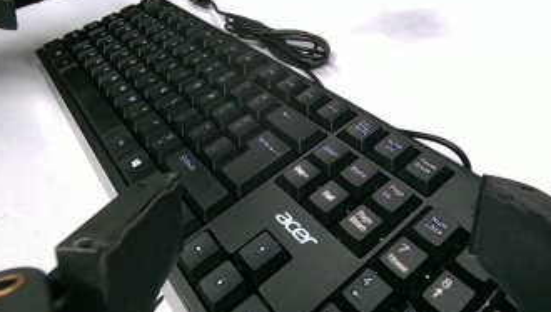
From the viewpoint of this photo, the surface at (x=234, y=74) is 24.1 centimeters away.
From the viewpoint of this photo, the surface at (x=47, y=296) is 5.6 centimeters away.
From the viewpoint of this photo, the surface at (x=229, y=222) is 16.3 centimeters away.
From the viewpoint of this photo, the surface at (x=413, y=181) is 15.6 centimeters away.
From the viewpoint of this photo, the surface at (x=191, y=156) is 19.4 centimeters away.
